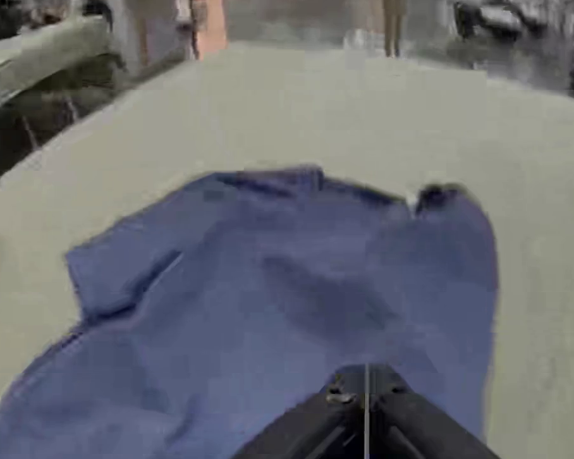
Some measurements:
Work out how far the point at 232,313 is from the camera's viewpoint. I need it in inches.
That's 13.4 in.
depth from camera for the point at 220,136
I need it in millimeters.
It's about 575 mm away.
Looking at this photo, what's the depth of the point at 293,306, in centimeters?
33.7 cm from the camera.
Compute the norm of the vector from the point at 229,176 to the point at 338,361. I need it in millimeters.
It comes to 298 mm.
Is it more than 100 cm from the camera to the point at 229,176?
no
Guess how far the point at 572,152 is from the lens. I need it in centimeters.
Roughly 51.8 cm from the viewpoint.
